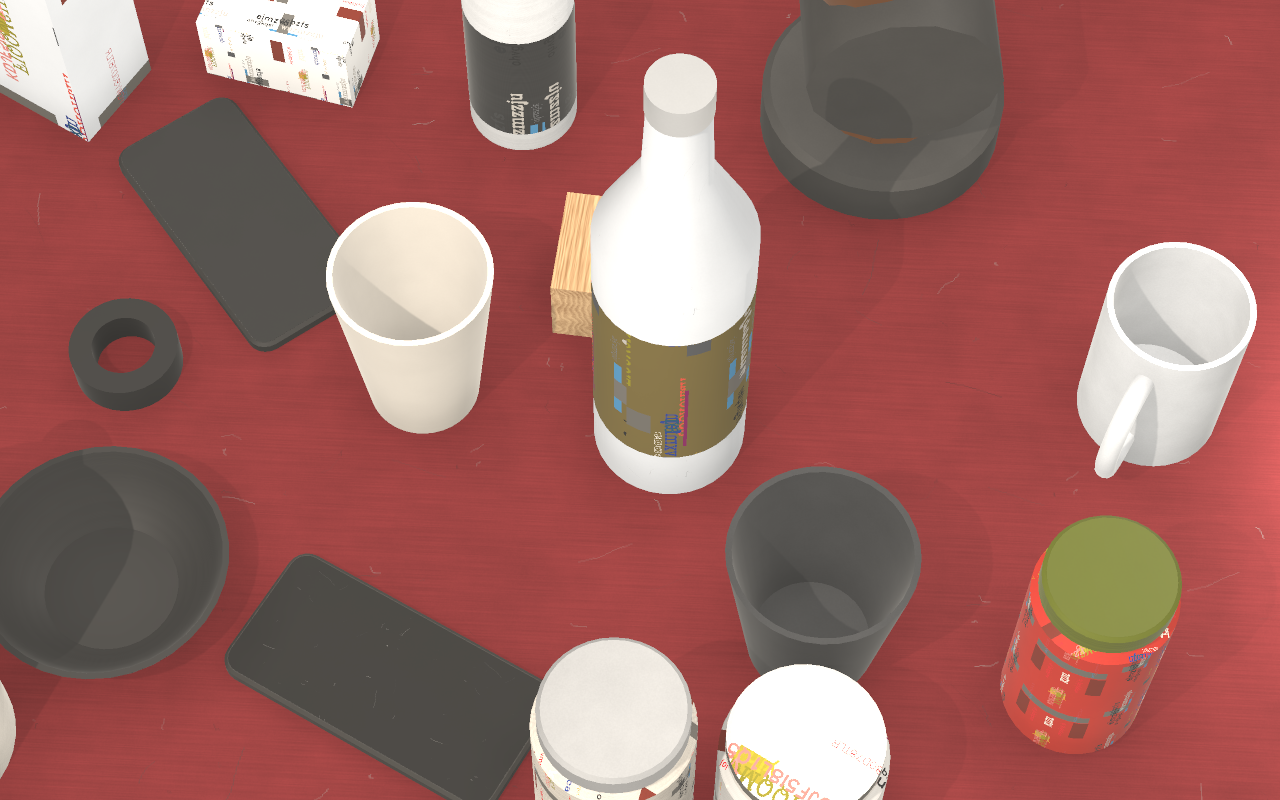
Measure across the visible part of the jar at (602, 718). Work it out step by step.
Real size ≈ 7.0 cm
Opposite edges: (530, 718), (696, 718)
Apparent size = 696 − 530 = 166 px
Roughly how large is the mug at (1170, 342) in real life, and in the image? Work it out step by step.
Real size ≈ 11.8 cm
Opposite edges: (1133, 463), (1200, 246)
Apparent size = √((1200 − 1133)² + (463 − 246)²) = 227 px
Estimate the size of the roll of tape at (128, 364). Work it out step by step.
Real size ≈ 5.9 cm
Opposite edges: (108, 301), (143, 407)
Apparent size = √((143 − 108)² + (407 − 301)²) = 112 px
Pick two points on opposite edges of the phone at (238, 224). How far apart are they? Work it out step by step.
Real size ≈ 7.1 cm
Opposite edges: (189, 261), (296, 181)
Apparent size = √((296 − 189)² + (261 − 181)²) = 134 px
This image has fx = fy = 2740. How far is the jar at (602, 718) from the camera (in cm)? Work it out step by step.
Depth = focal length × real size / apparent size = 2740 × 7.0 / 166 = 115.5 cm
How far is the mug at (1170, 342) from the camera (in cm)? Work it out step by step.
Depth = focal length × real size / apparent size = 2740 × 11.8 / 227 = 142.4 cm
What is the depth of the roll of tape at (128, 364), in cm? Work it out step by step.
Depth = focal length × real size / apparent size = 2740 × 5.9 / 112 = 144.3 cm
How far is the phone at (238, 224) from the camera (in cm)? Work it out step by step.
Depth = focal length × real size / apparent size = 2740 × 7.1 / 134 = 145.2 cm
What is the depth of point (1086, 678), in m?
1.216
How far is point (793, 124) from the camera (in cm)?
142.9
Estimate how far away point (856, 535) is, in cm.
129.6
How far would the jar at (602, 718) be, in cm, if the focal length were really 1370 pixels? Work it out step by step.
Depth = focal length × real size / apparent size = 1370 × 7.0 / 166 = 57.8 cm
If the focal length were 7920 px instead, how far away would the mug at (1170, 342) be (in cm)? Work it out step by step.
Depth = focal length × real size / apparent size = 7920 × 11.8 / 227 = 411.7 cm
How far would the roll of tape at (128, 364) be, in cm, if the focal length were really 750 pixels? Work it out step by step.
Depth = focal length × real size / apparent size = 750 × 5.9 / 112 = 39.5 cm
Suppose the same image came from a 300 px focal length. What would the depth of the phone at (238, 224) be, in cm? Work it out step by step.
Depth = focal length × real size / apparent size = 300 × 7.1 / 134 = 15.9 cm
